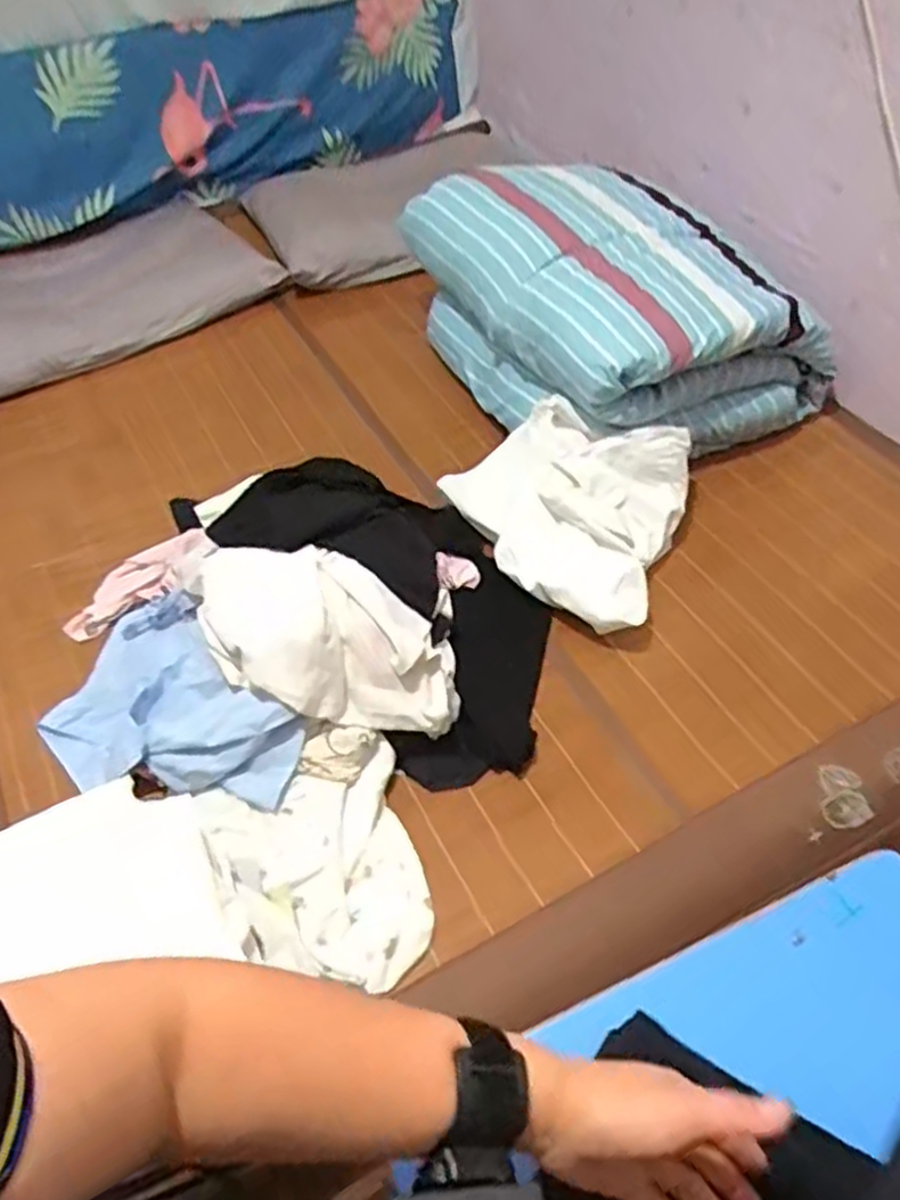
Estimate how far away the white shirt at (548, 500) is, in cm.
120.6
